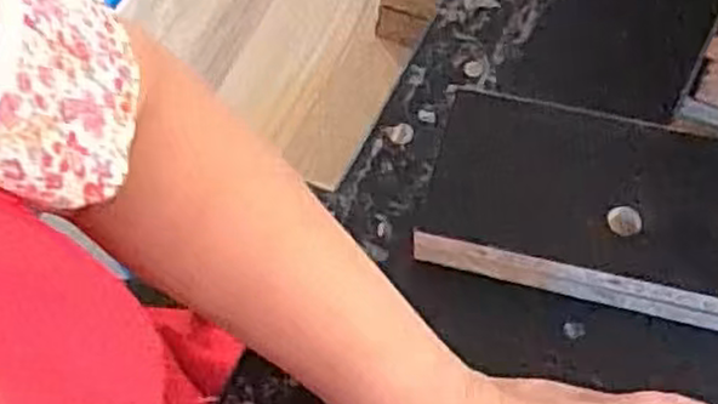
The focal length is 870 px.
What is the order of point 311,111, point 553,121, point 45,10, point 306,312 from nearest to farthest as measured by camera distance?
point 45,10, point 306,312, point 553,121, point 311,111

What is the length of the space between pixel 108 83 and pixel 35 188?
4.8 centimetres

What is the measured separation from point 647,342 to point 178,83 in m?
0.247

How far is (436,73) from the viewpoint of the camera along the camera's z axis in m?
0.501

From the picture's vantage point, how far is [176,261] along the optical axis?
348mm

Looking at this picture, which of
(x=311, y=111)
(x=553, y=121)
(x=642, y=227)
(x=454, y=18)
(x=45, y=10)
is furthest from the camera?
(x=311, y=111)

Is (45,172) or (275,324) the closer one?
(45,172)

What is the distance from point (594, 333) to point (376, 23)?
49.1 centimetres

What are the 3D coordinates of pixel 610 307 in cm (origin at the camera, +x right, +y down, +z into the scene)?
(12.3, 5.2, 42.2)

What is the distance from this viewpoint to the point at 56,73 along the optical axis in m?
0.294

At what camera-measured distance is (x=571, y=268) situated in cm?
40.5

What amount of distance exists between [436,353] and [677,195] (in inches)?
5.87

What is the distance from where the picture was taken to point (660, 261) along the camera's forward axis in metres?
0.398

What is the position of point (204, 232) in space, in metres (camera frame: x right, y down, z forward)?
(-0.062, 0.012, 0.348)

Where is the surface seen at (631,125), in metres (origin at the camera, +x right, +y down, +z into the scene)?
(0.140, -0.039, 0.443)

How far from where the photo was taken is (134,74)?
327 mm

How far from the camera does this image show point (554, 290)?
42.2 centimetres

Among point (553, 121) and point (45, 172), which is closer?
point (45, 172)

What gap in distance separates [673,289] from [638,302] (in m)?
0.020

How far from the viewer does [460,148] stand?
0.467 metres

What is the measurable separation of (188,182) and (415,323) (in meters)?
0.113

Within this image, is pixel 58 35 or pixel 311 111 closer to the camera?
pixel 58 35

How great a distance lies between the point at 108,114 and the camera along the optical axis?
31.3 cm
